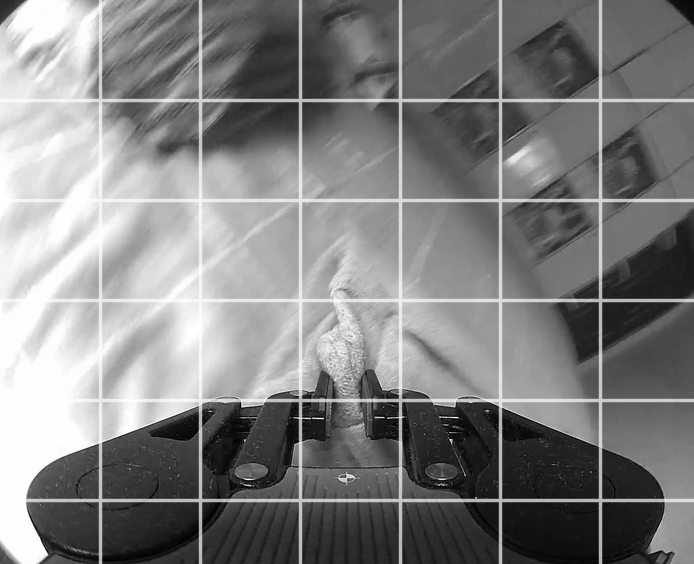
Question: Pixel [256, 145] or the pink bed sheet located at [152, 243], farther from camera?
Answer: pixel [256, 145]

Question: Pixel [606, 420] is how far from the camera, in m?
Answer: 1.951

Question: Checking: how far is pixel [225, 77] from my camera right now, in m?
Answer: 0.180

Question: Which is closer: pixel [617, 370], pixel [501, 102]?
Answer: pixel [501, 102]

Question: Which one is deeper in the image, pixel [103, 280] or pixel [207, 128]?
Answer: pixel [207, 128]

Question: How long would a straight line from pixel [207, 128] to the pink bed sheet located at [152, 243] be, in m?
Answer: 0.112

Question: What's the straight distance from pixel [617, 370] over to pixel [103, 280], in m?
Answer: 3.444

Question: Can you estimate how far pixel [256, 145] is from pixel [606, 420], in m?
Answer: 3.070

